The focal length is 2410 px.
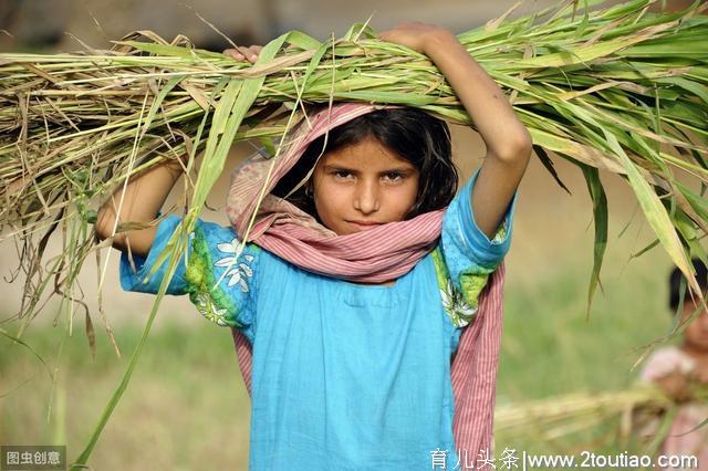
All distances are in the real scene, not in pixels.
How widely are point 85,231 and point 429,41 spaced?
2.64ft

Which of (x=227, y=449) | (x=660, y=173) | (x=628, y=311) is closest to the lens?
(x=660, y=173)

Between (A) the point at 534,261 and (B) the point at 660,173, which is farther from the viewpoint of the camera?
(A) the point at 534,261

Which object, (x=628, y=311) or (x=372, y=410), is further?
(x=628, y=311)

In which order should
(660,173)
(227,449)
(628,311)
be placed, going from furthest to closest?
(628,311), (227,449), (660,173)

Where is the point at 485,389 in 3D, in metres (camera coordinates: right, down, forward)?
(0.29, 0.34, 5.35)

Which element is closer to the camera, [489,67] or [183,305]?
[489,67]

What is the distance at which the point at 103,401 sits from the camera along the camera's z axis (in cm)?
1133

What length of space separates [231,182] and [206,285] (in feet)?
0.77

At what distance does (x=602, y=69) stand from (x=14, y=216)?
127cm

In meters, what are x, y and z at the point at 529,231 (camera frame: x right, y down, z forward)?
(1.13, -0.02, 15.46)

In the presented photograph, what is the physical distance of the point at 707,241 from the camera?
38.2ft

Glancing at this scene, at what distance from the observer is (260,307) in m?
5.25

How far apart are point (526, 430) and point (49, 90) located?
3598 mm

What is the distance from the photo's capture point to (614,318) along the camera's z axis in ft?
41.0

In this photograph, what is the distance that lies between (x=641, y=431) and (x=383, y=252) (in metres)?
3.26

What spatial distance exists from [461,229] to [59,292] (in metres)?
0.83

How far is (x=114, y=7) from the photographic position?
11.4m

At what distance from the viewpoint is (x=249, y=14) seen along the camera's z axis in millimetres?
17422

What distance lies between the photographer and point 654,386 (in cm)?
810

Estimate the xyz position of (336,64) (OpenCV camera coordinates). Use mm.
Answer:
(-35, -351, 4945)

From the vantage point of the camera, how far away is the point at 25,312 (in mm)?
5000

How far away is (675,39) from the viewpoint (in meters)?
5.02
